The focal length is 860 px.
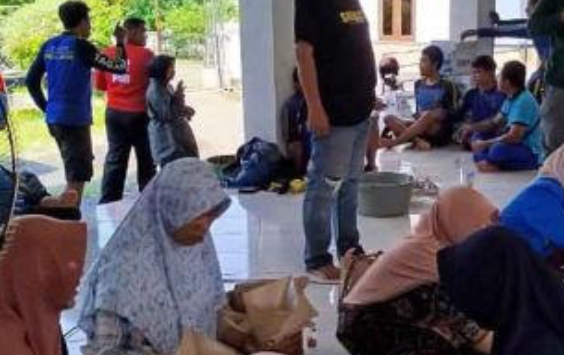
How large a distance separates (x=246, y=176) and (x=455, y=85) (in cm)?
234

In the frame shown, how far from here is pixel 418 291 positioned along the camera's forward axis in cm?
270

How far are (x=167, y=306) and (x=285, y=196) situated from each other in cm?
319

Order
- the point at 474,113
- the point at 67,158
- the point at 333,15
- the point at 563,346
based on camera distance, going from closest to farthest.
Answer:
1. the point at 563,346
2. the point at 333,15
3. the point at 67,158
4. the point at 474,113

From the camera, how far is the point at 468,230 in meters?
2.62

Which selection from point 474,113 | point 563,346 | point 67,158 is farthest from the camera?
point 474,113

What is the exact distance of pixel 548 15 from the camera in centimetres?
446

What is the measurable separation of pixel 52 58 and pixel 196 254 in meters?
3.00

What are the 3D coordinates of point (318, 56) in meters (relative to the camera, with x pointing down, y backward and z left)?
(-0.54, -3.80, -0.17)

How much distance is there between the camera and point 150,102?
5706mm

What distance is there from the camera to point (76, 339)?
11.1ft

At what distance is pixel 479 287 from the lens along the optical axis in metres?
1.66

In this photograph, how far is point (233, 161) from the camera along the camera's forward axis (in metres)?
6.17

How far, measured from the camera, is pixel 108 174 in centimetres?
573

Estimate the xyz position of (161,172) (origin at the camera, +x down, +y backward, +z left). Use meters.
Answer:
(-0.01, -2.42, 0.33)

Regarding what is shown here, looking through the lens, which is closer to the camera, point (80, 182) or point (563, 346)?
point (563, 346)

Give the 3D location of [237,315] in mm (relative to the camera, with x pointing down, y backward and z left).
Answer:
(424, -2666, 133)

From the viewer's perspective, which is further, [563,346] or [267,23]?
[267,23]

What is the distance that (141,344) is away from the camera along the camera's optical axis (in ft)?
7.96

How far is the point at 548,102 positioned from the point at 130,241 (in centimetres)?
294

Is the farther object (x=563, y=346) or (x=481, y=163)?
(x=481, y=163)

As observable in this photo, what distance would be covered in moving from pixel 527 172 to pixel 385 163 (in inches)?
46.7

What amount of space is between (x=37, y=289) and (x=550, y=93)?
343 centimetres
